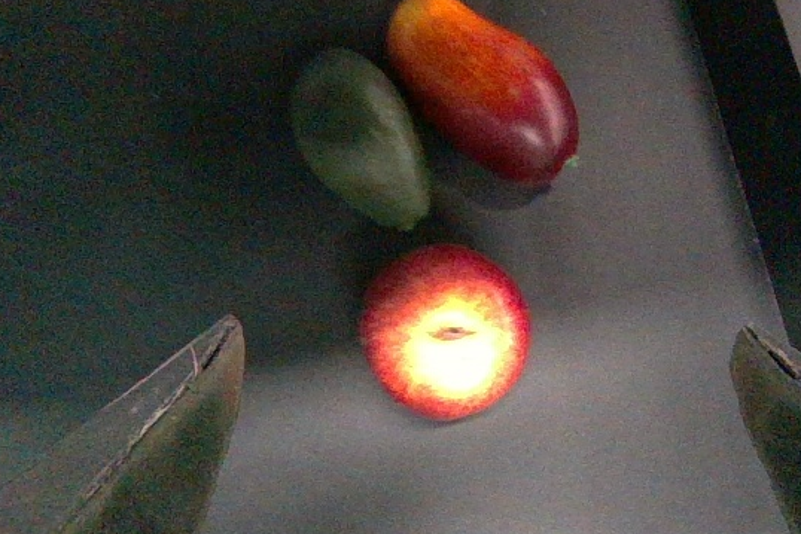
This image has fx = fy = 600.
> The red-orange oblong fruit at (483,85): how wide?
about 67 mm
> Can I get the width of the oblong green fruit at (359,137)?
about 57 mm
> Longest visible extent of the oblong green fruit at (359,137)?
about 103 mm
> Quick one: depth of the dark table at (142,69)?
about 336 mm
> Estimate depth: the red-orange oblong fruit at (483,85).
about 300 mm
